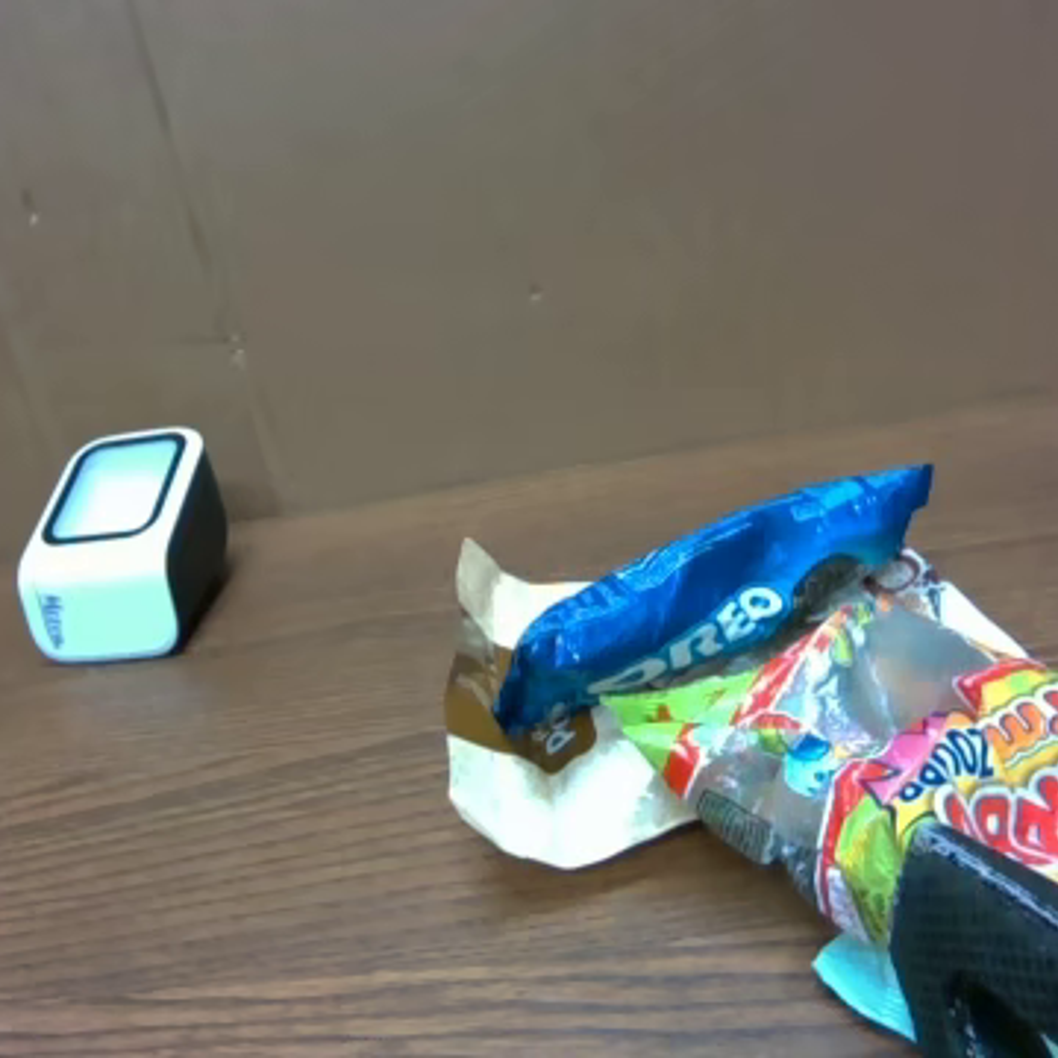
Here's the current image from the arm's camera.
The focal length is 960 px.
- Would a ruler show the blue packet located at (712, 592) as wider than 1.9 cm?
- Yes
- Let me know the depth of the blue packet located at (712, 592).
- 13.9 in
